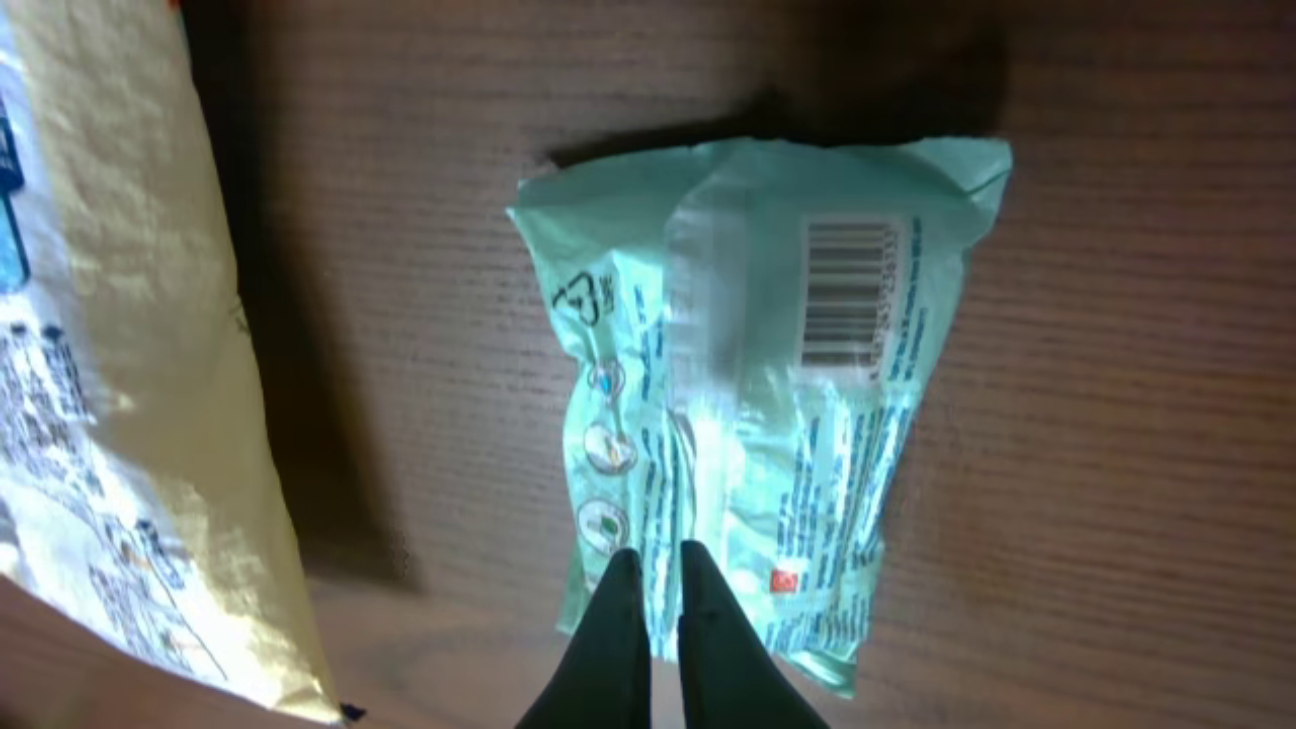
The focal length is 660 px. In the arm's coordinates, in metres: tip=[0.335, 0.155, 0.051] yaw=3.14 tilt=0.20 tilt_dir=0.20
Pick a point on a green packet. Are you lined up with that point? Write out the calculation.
Green packet: pixel (750, 262)
Where the gripper would land: (674, 477)
Error right in the picture ≈ 0.011 m
Error up in the picture ≈ 0.041 m
Picture right, in the arm's axes = (cos(yaw), sin(yaw)) = (cos(3.14), sin(3.14)) = (-1.000, 0.002)
Picture up, in the arm's axes = (-sin(yaw), cos(yaw)) = (-0.002, -1.000)
Move = error right × picture right + error up × picture up = 0.011 × (-1.000, 0.002) + 0.041 × (-0.002, -1.000) = (-0.011, -0.041) m
Goal = tip + move = (0.335, 0.155) + (-0.011, -0.041) = (0.324, 0.114) m
Distance to move = √((-0.011)² + (-0.041)²) = 0.042 m
Lined up (within 0.02 m)? 0.042 ≥ 0.02, so no
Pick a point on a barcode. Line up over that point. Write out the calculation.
Barcode: pixel (847, 244)
Where the gripper would land: (674, 477)
Error right in the picture ≈ 0.026 m
Error up in the picture ≈ 0.044 m
Picture right, in the arm's axes = (cos(yaw), sin(yaw)) = (cos(3.14), sin(3.14)) = (-1.000, 0.002)
Picture up, in the arm's axes = (-sin(yaw), cos(yaw)) = (-0.002, -1.000)
Move = error right × picture right + error up × picture up = 0.026 × (-1.000, 0.002) + 0.044 × (-0.002, -1.000) = (-0.026, -0.044) m
Goal = tip + move = (0.335, 0.155) + (-0.026, -0.044) = (0.309, 0.111) m
Distance to move = √((-0.026)² + (-0.044)²) = 0.051 m
Lined up to begin with (within 0.02 m)? 0.051 ≥ 0.02, so no
